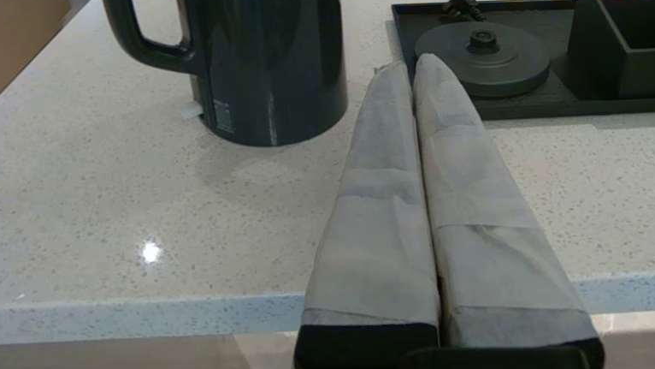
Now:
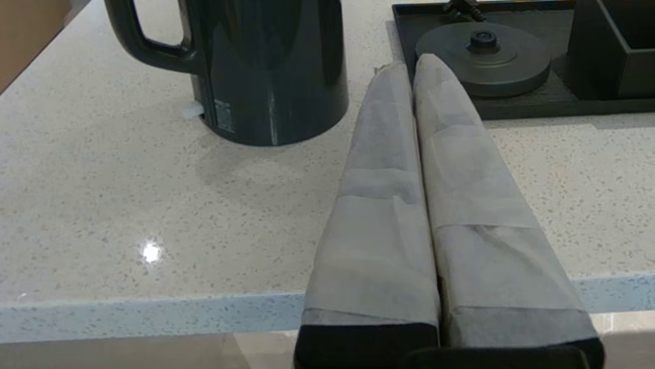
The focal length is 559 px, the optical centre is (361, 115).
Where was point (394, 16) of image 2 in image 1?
[393, 16]
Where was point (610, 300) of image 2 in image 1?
[610, 301]
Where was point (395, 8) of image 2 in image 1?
[394, 8]
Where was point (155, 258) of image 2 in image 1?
[154, 259]
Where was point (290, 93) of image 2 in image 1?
[289, 93]
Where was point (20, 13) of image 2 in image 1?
[19, 13]
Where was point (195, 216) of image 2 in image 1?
[194, 216]
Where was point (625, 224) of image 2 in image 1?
[625, 225]
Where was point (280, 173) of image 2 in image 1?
[280, 173]
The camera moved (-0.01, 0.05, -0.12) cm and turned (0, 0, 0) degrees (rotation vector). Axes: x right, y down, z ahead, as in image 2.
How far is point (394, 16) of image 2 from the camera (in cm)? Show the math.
Same point in image 1: (393, 16)
Lens distortion: small
With the camera's turn undone = (393, 16) rotated by (0, 0, 0) degrees = (393, 16)
Parallax in x = 393 - 394 = -1 px, too small to triangulate
Estimated depth ≈ 68.1 cm
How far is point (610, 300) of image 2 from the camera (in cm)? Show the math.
Same point in image 1: (610, 301)
Lens distortion: small
With the camera's turn undone = (610, 301) rotated by (0, 0, 0) degrees = (610, 301)
Parallax in y = 301 - 300 = 1 px, too small to triangulate
Estimated depth ≈ 37.5 cm
